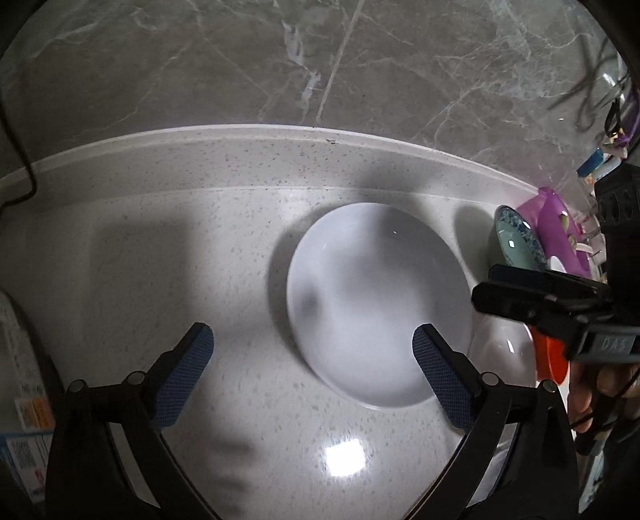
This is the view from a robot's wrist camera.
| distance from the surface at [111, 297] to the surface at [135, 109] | 15.3 cm |
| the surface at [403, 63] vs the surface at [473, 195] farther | The surface at [473, 195] |
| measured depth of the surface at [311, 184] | 24.7 cm |
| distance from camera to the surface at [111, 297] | 14.8 cm |
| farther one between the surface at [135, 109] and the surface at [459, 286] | The surface at [459, 286] |
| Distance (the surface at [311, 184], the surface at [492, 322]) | 26.7 cm |
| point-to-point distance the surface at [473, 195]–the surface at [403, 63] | 25.9 cm |
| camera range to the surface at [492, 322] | 23.4 cm |
